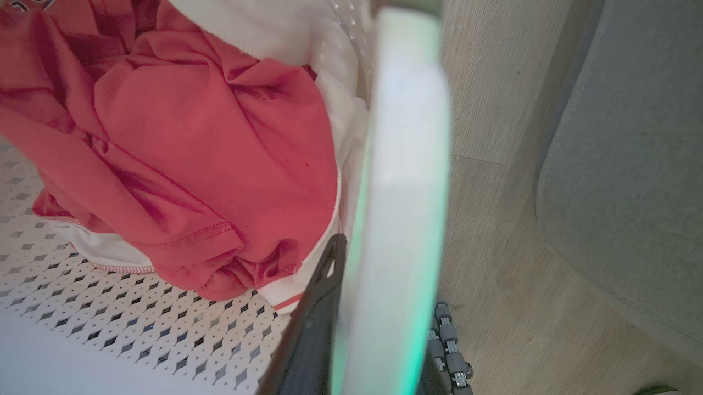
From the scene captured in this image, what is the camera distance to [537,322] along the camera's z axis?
0.435 meters

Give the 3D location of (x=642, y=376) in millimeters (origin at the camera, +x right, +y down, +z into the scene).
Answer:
(515, 318, 441)

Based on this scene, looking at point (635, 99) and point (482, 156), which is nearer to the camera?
point (635, 99)

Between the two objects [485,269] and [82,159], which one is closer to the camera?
[82,159]

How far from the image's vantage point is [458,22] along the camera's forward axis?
0.351m

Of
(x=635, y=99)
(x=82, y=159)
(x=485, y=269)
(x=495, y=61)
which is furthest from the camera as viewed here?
(x=485, y=269)

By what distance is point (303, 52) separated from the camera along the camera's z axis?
0.156 metres

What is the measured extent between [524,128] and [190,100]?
39.9 centimetres

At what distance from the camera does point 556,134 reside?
0.260 m

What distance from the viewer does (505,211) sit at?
398 mm

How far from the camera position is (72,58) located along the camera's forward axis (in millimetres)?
156

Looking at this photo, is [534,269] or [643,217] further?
[534,269]

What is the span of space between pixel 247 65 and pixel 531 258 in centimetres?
45.8

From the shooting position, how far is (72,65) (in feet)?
0.508

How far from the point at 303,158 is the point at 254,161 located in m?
0.029

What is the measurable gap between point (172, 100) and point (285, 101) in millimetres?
63

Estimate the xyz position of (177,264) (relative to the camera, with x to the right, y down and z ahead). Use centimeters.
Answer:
(-10.2, 4.0, 15.8)

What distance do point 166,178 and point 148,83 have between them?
0.177 feet

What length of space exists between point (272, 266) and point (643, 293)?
0.242 meters

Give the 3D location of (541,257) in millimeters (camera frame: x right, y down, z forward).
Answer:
(293, 93, 407)

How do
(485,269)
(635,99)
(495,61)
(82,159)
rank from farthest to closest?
(485,269), (495,61), (635,99), (82,159)

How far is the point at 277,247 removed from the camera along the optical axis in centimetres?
17.4

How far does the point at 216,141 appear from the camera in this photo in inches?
6.05
